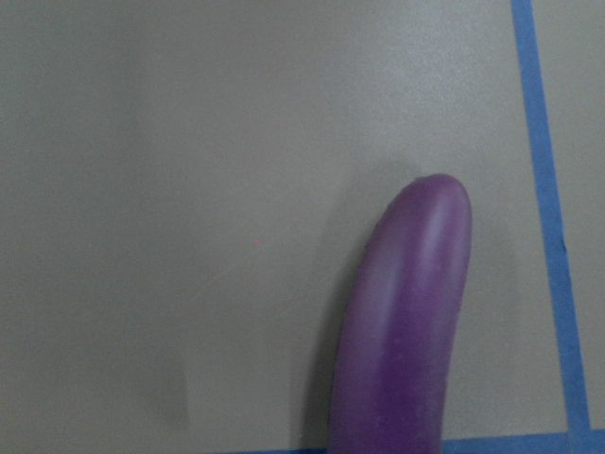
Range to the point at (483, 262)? That's 0.188 meters.
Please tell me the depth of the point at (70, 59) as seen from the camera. It's 0.194 meters away.
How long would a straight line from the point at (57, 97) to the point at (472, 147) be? About 0.184 meters apart.
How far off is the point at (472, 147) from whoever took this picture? Maybe 0.195 meters.
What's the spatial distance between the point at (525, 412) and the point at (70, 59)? Straight line: 0.247 meters.
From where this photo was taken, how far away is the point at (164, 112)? Maybe 0.192 meters.
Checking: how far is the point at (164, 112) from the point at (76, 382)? Roughly 0.118 meters.
